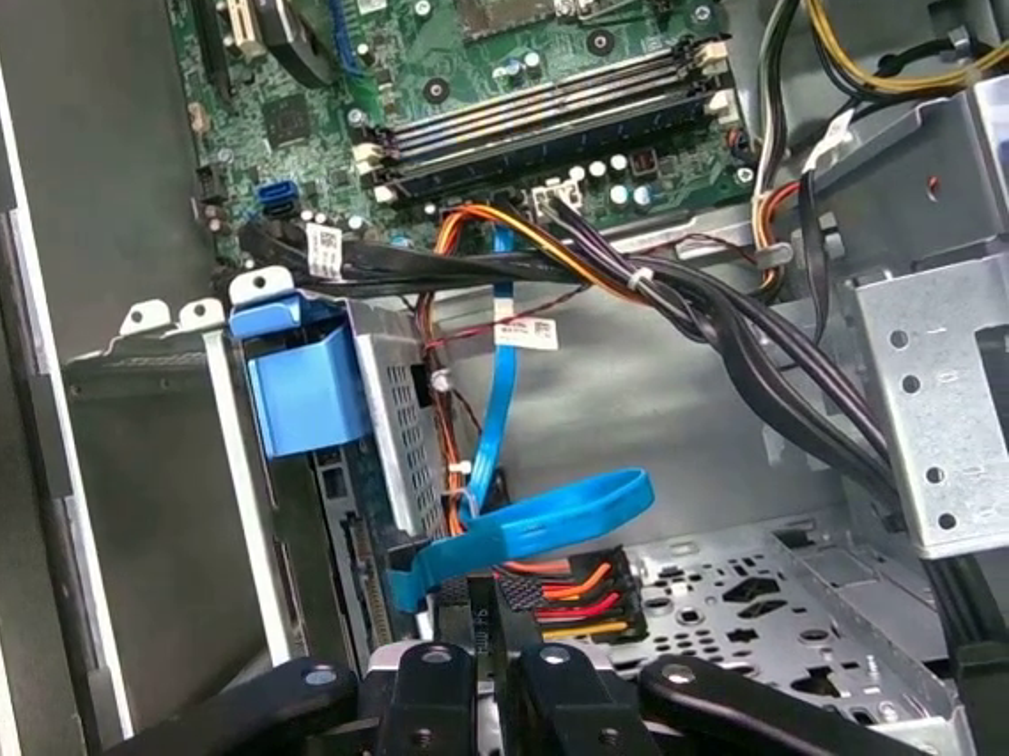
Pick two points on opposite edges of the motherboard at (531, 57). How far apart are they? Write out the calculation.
Physical size ≈ 24.5 cm
Endpoints: (185, 87), (721, 42)
Size in the image = √((721 - 185)² + (87 - 42)²) = 538 px
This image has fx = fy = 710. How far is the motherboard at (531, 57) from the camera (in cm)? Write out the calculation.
Depth = focal length · physical size / size in the image = 710 · 24.5 / 538 = 32.3 cm
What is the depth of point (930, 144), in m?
0.17
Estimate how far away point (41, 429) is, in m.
0.18
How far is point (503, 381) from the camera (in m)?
0.26
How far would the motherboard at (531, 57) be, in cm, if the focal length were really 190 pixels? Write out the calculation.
Depth = focal length · physical size / size in the image = 190 · 24.5 / 538 = 8.7 cm
